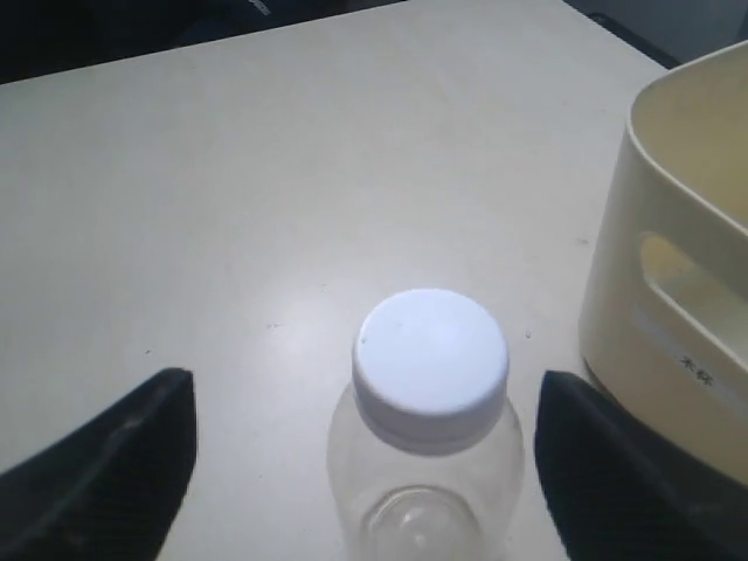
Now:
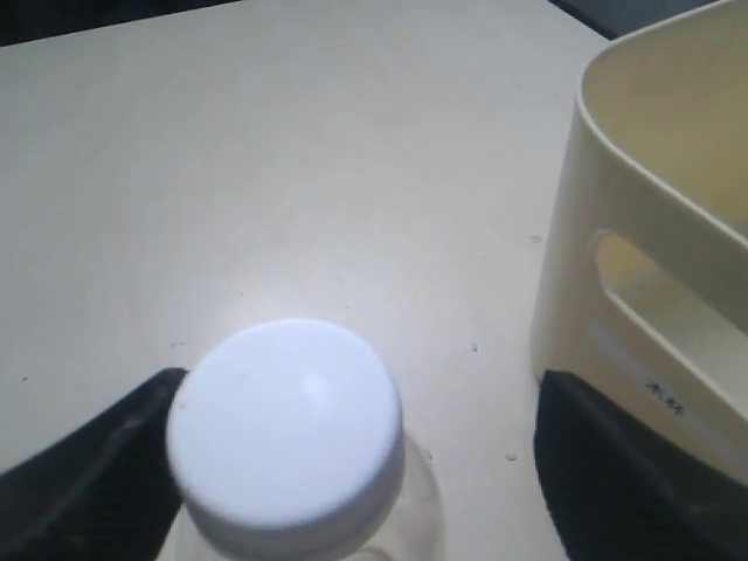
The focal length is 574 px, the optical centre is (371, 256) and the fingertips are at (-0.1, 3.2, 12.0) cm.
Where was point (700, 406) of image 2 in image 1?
[725, 376]
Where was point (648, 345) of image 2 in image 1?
[682, 326]
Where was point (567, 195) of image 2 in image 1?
[616, 203]
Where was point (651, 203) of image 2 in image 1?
[687, 211]
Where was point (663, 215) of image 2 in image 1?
[697, 220]
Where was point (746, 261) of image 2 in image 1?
out of view
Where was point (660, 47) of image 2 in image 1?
[703, 78]
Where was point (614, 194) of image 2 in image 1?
[656, 203]
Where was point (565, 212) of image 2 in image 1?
[614, 216]
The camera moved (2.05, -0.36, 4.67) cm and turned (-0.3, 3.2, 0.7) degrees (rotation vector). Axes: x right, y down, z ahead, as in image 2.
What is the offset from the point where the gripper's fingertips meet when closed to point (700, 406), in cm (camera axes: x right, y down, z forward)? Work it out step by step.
Match in image 1: (725, 376)
Lens distortion: small
Without the rotation = (725, 376) rotated by (0.3, -3.2, -0.7) degrees = (683, 365)
Disparity in y = 365 - 406 = -41 px
Pixels from centre = 365 - 256 = 109 px
Depth = (focal length · move down - pixels from centre · move ahead) / disparity = (574 · (-0.36) - 109 · 4.67) / (-41) = (-206.64 - 509.03) / (-41) = -715.67 / (-41) = 17.5 cm
Right of the camera = (x - centre x) · depth / focal length = (700 - 371) · 17.5 / 574 = 10.0 cm
Down from the camera = (y - centre y) · depth / focal length = (406 - 256) · 17.5 / 574 = 4.6 cm
From the fingertips = (right, down, depth) - fingertips = (10.0, 4.6, 17.5) - (-0.1, 3.2, 12.0) = (10.1, 1.4, 5.5) cm
Between the fingers? no
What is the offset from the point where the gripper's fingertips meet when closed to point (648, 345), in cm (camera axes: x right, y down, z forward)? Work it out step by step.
Match in image 1: (682, 326)
Lens distortion: small
Without the rotation = (682, 326) rotated by (0.3, -3.2, -0.7) degrees = (642, 318)
Disparity in y = 318 - 345 = -27 px
Pixels from centre = 318 - 256 = 62 px
Depth = (focal length · move down - pixels from centre · move ahead) / disparity = (574 · (-0.36) - 62 · 4.67) / (-27) = (-206.64 - 289.54) / (-27) = -496.18 / (-27) = 18.4 cm
Right of the camera ≈ 8.7 cm
Down from the camera ≈ 2.8 cm
From the fingertips = (right, down, depth) - fingertips = (8.7, 2.8, 18.4) - (-0.1, 3.2, 12.0) = (8.8, -0.4, 6.4) cm
Between the fingers? no
